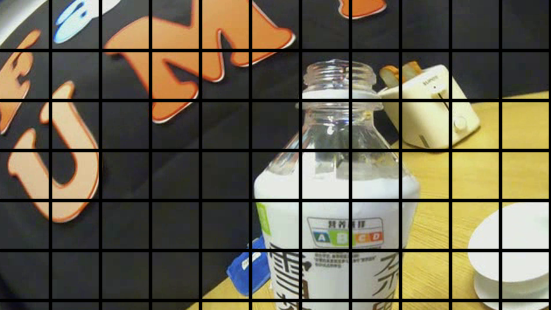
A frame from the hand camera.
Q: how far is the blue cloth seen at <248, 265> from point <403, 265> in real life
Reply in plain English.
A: Straight-line distance, point <403, 265> to the blue cloth seen at <248, 265>: 32.9 centimeters.
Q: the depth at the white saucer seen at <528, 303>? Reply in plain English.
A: Relative to the camera, the white saucer seen at <528, 303> sits at a depth of 8.8 centimeters.
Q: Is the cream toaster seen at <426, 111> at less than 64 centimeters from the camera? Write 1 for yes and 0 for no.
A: 1
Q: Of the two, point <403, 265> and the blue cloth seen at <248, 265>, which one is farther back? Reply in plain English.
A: In terms of distance to the camera, between point <403, 265> and the blue cloth seen at <248, 265> the larger belongs to the blue cloth seen at <248, 265>.
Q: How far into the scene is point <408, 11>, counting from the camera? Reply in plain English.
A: Measured from the camera, point <408, 11> is 52.5 centimeters away.
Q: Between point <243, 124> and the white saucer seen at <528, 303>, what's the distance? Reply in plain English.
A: The direct distance between point <243, 124> and the white saucer seen at <528, 303> works out to 47.8 centimeters.
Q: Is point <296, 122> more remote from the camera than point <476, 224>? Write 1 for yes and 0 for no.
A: 1
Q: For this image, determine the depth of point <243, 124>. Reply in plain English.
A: From the viewpoint of this photo, point <243, 124> is 49.4 centimeters away.
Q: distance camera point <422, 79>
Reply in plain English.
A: The estimated depth of point <422, 79> from the camera is 35.6 centimeters.
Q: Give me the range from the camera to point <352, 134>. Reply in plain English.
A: From where the picture was taken, point <352, 134> is about 8.8 centimeters away.
